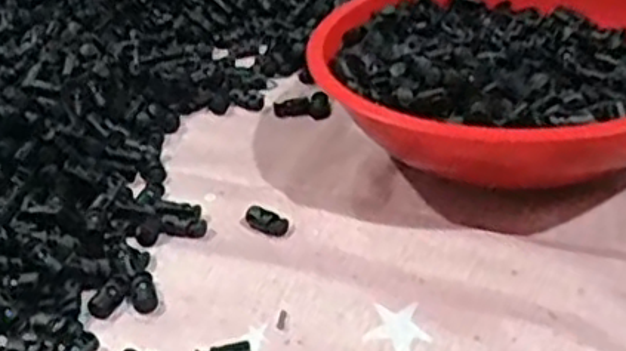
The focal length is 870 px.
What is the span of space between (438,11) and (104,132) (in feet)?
0.821

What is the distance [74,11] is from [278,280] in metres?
0.346

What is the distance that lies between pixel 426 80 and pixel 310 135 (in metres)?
0.123

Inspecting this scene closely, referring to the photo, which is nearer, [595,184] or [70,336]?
[70,336]

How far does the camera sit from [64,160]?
0.550 meters

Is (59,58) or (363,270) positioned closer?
(363,270)

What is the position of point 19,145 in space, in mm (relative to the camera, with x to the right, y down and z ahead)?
(-189, -19, 548)

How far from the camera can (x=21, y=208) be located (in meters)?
0.518

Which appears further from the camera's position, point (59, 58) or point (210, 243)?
point (59, 58)

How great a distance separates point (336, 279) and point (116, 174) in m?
0.175

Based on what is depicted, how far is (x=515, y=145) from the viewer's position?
459 mm

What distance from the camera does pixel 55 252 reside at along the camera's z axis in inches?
19.27

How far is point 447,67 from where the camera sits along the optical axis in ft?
1.646

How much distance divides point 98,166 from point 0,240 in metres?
0.092

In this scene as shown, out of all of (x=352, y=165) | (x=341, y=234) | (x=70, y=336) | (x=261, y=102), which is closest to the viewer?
(x=70, y=336)

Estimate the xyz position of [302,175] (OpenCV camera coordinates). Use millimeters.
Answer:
(-7, 0, 566)

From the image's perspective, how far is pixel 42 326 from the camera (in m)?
0.457

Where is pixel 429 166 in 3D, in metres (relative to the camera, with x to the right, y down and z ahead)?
(0.067, -0.006, 0.512)

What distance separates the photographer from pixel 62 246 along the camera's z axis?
49.3 cm

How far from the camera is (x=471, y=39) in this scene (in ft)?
1.971

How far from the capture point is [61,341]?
1.471 feet

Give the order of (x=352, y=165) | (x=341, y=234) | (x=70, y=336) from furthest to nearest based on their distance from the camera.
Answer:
(x=352, y=165), (x=341, y=234), (x=70, y=336)

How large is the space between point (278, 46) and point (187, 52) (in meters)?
0.077
